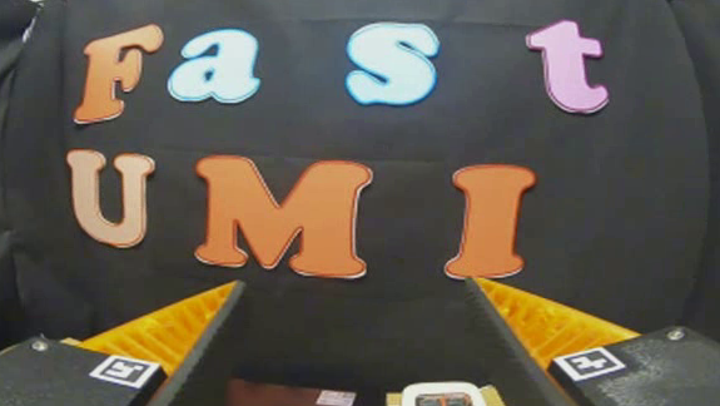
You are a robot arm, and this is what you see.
Let me know the depth of point <461, 348>.
The distance between the camera and point <461, 348> comes out to 30.0 inches.
Need the farther of point <565, 382> and point <614, 142> from the camera.
Of the two, point <565, 382> and point <614, 142>, the farther is point <614, 142>.
How far from the camera would you say point <431, 266> is?
Seen from the camera, point <431, 266> lies at a depth of 29.9 inches.
